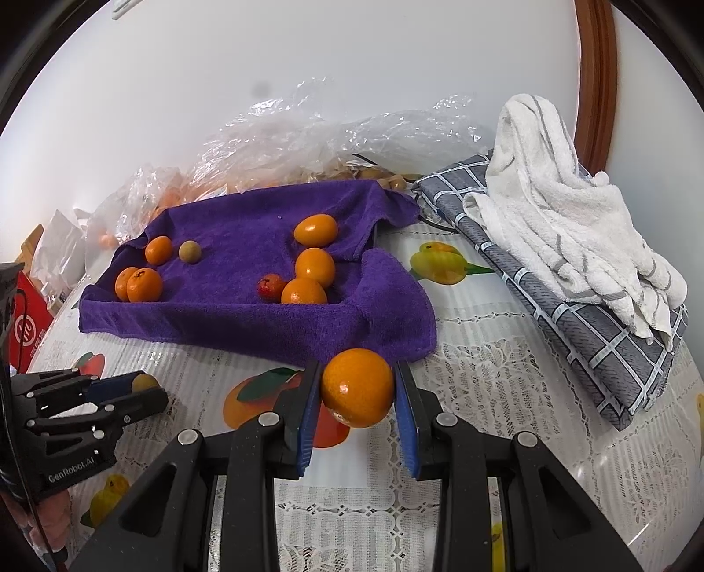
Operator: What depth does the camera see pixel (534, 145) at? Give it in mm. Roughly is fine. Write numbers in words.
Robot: one hundred seventy-eight millimetres
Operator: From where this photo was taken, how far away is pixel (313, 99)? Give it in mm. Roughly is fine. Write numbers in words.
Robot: two hundred eighty-three millimetres
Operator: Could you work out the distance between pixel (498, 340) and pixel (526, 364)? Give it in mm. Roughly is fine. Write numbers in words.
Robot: twenty-seven millimetres
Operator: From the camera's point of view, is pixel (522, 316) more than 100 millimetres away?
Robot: yes
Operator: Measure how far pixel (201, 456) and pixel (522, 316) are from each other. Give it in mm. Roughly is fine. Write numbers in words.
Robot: two hundred thirteen millimetres
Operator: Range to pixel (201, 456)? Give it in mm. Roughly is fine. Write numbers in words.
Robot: fifty-eight millimetres
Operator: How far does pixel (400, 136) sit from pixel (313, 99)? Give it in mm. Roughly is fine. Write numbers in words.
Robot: one hundred thirty-two millimetres
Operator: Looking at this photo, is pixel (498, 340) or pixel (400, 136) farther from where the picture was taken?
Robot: pixel (400, 136)
